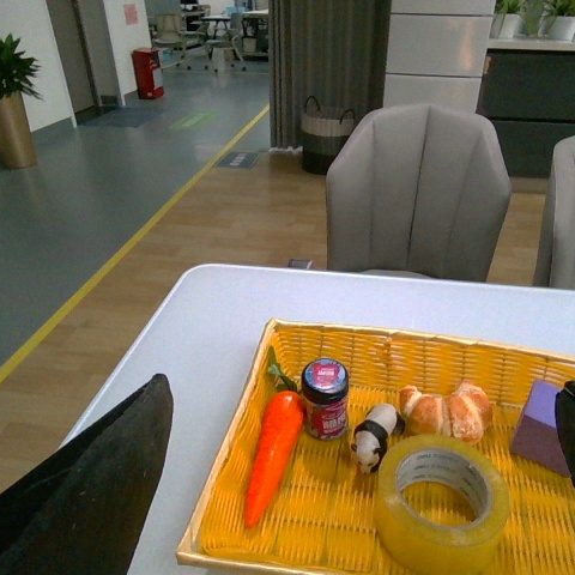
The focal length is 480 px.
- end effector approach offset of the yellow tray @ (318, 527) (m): 0.184
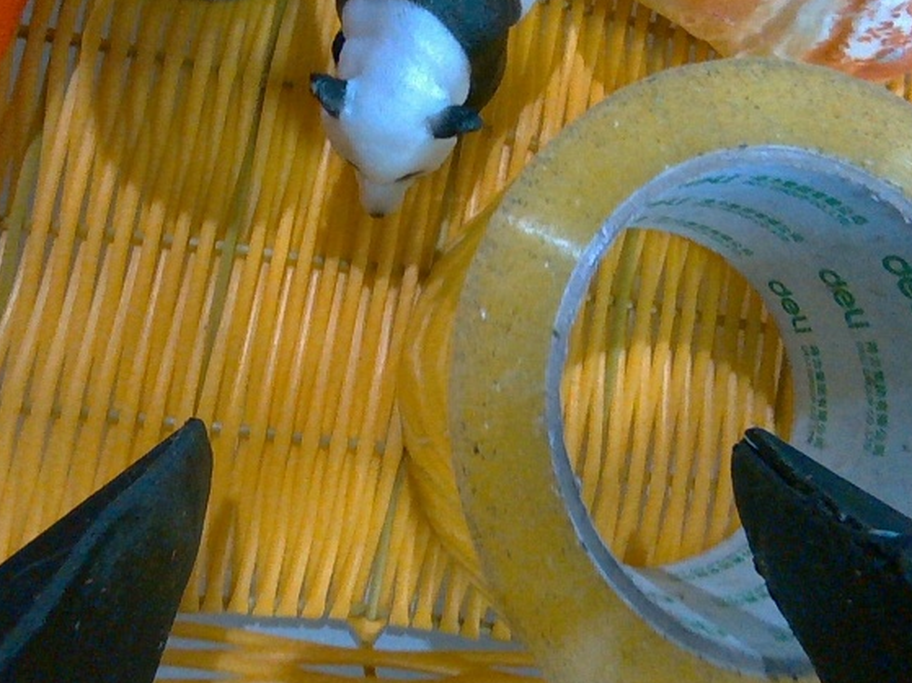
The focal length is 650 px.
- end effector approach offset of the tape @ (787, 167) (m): 0.026
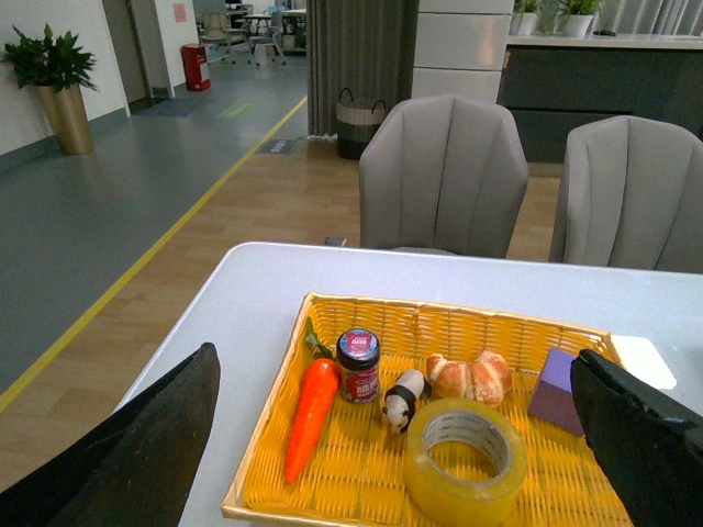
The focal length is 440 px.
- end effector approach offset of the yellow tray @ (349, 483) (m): 0.184
